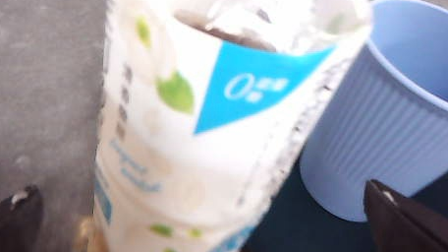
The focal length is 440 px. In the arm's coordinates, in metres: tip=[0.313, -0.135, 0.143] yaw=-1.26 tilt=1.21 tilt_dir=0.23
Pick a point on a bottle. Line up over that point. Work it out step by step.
Bottle: pixel (207, 98)
Spot straight below the gripper: (208, 195)
Offset right in the image ≈ -0.007 m
Offset up in the image ≈ -0.001 m
Image right, in the arm's axes = (cos(yaw), sin(yaw)) = (cos(-1.26), sin(-1.26)) = (0.306, -0.952)
Image up, in the arm's axes = (-sin(yaw), cos(yaw)) = (0.952, 0.306)
Move = offset right * image right + offset up * image up = -0.007 * (0.306, -0.952) + (-0.001) * (0.952, 0.306) = (-0.003, 0.006) m
New position = tip + move = (0.313, -0.135) + (-0.003, 0.006) = (0.310, -0.129) m
Distance to move = sqrt((-0.003)^2 + 0.006^2) = 0.007 m
Lined up before moving (within 0.02 m)? 0.007 < 0.02, so yes
